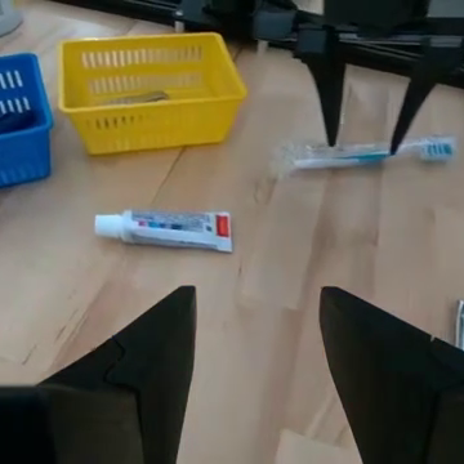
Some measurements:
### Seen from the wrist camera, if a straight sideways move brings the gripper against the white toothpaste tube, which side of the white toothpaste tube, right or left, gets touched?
right

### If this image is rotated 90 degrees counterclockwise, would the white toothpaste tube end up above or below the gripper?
below

